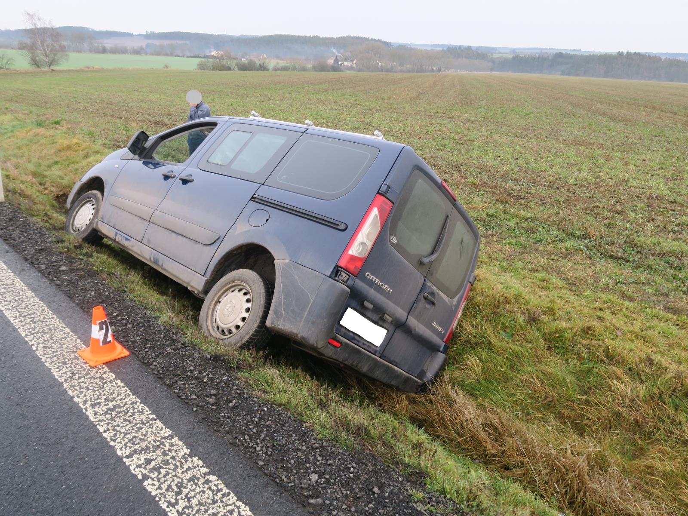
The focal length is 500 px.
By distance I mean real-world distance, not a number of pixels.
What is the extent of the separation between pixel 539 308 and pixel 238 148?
3365 millimetres

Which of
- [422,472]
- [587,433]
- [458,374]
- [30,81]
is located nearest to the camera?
[422,472]

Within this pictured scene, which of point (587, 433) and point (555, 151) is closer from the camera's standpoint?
point (587, 433)

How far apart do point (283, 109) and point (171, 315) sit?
26.4 meters

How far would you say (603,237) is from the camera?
24.8 ft

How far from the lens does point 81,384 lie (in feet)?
9.87

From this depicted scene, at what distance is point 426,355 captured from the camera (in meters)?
4.07

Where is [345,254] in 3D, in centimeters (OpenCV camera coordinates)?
(1, -2, 325)

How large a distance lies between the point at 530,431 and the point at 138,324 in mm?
3016

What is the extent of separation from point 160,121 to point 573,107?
1103 inches

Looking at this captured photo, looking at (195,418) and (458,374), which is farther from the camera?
(458,374)

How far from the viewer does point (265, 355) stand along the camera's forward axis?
3.82 m

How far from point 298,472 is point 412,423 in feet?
5.42

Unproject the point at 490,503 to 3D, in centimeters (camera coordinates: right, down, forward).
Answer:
(73, 122, 249)

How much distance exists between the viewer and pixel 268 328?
11.3 ft

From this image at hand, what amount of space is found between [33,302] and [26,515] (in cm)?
239

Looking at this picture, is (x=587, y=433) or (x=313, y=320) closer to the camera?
(x=313, y=320)

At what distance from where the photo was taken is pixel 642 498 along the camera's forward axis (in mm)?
3061

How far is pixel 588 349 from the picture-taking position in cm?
454

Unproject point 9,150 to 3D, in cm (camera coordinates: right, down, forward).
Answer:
(-791, -254, 1179)

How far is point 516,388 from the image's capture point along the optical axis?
14.1 feet

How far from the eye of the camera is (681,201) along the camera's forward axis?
10.4 m

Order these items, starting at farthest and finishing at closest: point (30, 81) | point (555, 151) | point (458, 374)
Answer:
point (30, 81) → point (555, 151) → point (458, 374)
